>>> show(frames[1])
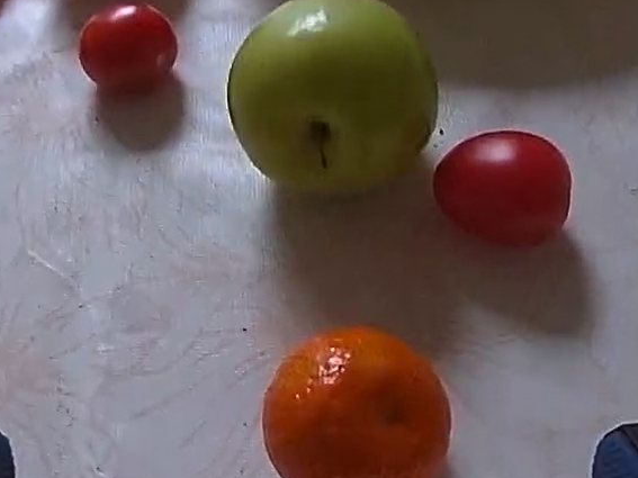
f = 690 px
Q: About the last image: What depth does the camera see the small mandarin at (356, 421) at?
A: 12.8 centimeters
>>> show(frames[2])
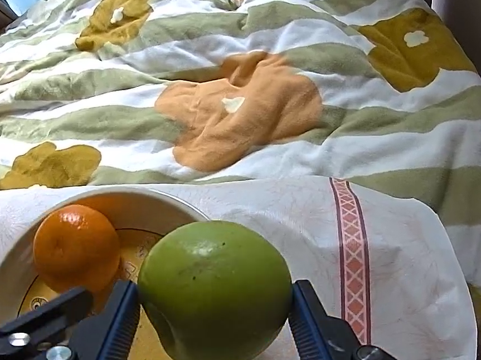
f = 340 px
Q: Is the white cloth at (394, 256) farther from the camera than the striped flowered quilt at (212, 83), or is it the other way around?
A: The striped flowered quilt
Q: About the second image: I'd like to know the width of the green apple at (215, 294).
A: 5.0 centimeters
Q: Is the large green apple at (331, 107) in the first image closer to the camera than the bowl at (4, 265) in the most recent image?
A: Yep
